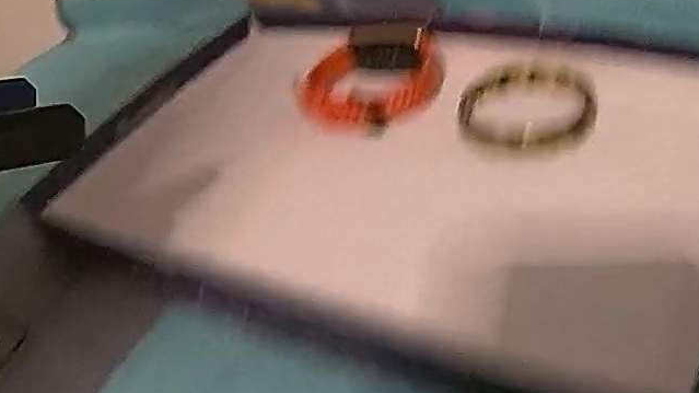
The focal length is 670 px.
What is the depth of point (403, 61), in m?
0.328
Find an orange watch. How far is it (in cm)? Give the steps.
Location: (402, 49)
Edges: (305, 112), (432, 45)
Size in the image = sqrt((432 - 305)^2 + (112 - 45)^2) = 144 px
Actual size ≈ 7.1 cm
Distance from the camera = focal length * actual size / size in the image = 670 * 7.1 / 144 = 33.0 cm
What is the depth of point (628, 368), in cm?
19.4
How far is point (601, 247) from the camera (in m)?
0.230
